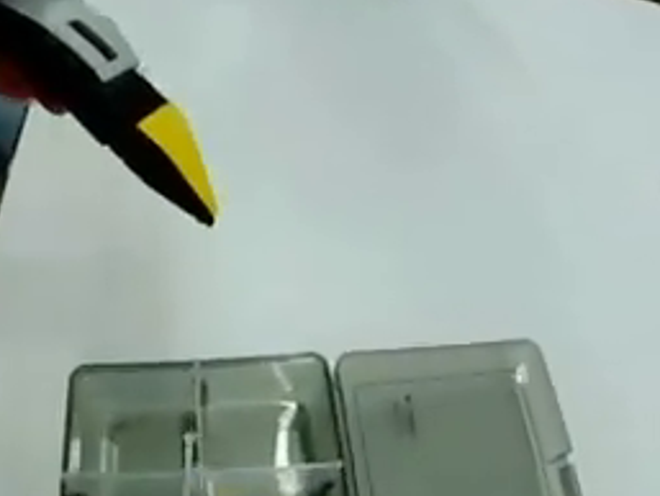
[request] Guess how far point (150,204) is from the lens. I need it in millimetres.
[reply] Estimated at 345 millimetres.
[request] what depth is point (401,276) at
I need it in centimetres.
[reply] It's roughly 33.3 centimetres from the lens.
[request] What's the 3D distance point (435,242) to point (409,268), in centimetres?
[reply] I'd say 3.1 centimetres.
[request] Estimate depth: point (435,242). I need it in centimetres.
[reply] I'd say 35.5 centimetres.
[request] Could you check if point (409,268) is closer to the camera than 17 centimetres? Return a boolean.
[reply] false
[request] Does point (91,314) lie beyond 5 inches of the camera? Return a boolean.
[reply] true
